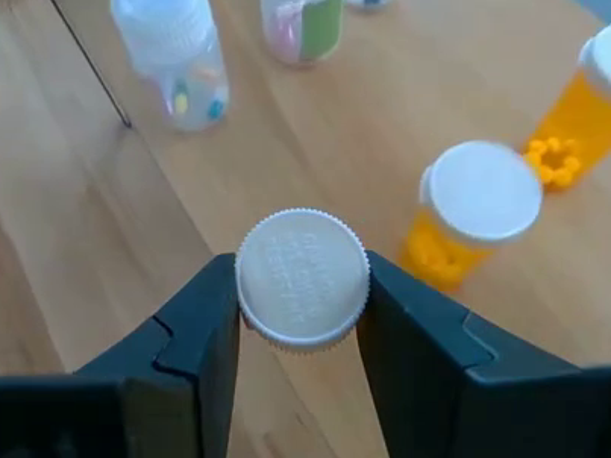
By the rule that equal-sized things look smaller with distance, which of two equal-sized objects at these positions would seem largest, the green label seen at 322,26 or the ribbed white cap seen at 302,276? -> the ribbed white cap
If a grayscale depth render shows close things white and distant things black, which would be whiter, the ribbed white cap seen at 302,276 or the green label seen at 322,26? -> the ribbed white cap
